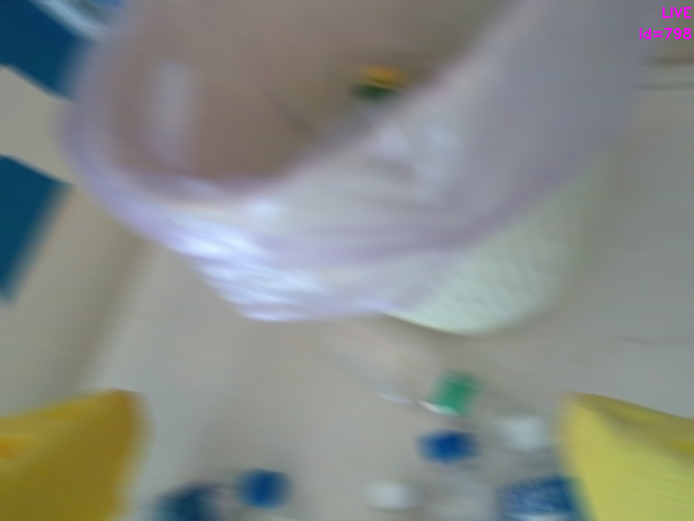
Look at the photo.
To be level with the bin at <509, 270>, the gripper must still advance 14.1 cm.
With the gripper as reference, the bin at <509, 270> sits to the right.
